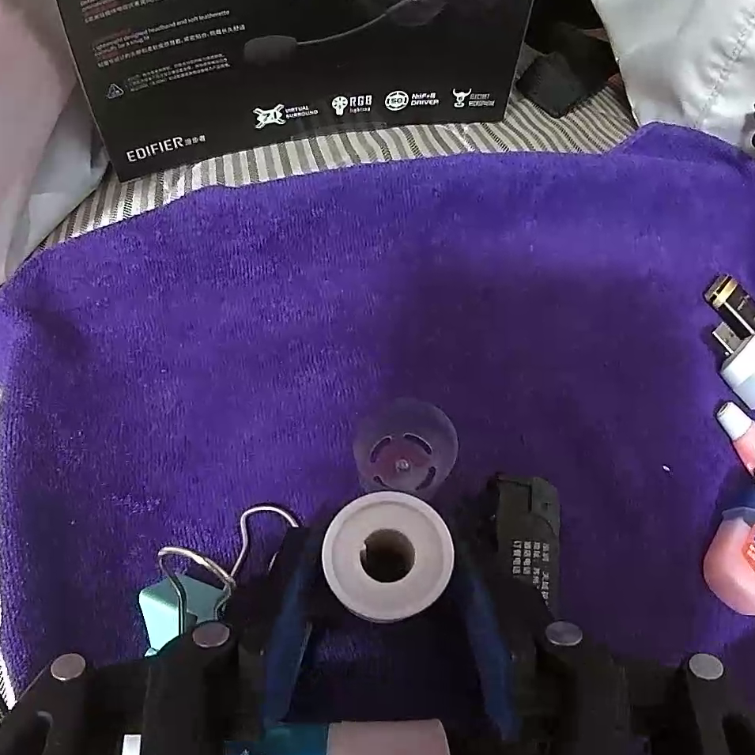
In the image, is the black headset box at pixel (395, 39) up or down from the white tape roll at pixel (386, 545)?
Up.

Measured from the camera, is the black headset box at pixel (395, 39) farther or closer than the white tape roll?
Farther.

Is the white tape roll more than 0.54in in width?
Yep.

